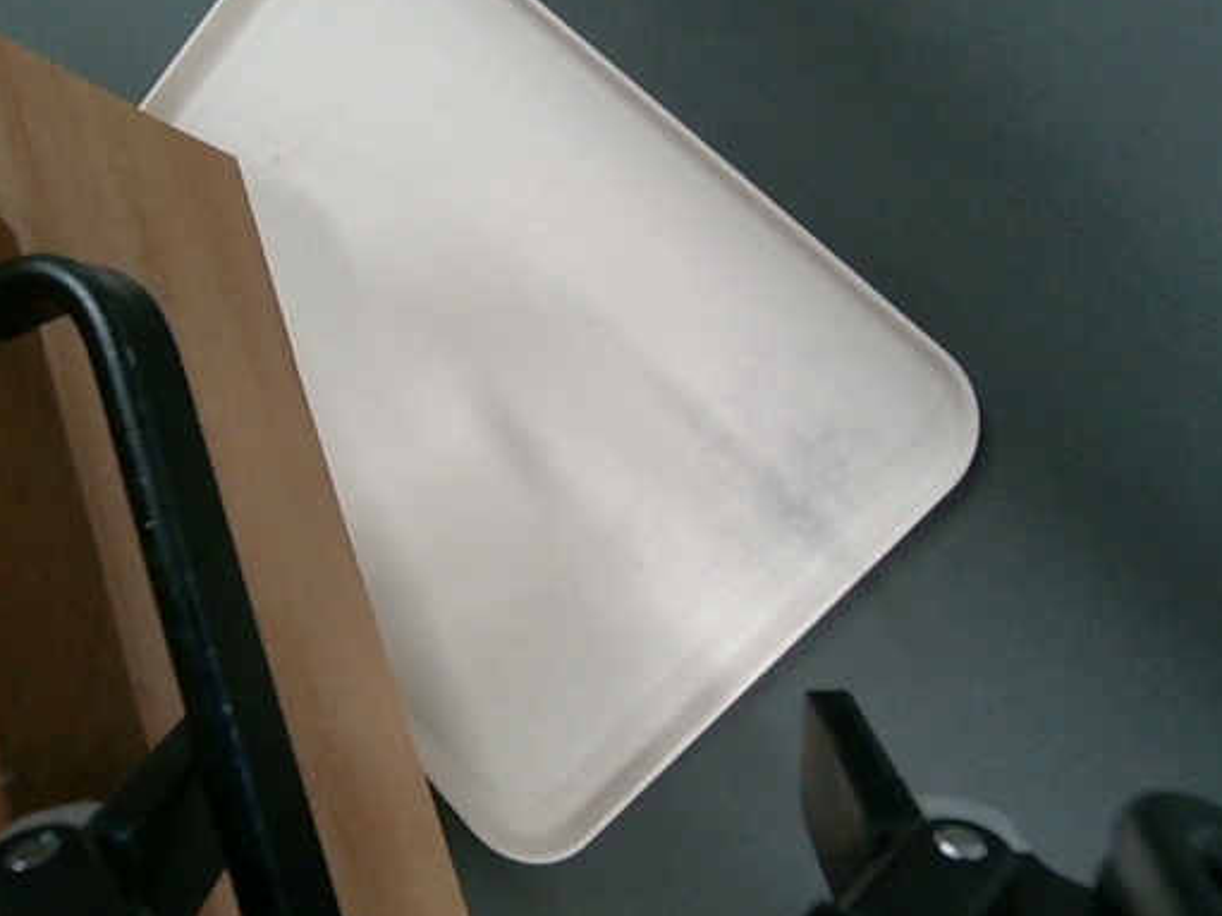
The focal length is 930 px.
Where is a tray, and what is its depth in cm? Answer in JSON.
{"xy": [627, 426], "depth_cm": 37.6}
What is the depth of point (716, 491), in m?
0.365
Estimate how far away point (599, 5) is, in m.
0.384
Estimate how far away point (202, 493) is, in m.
0.130
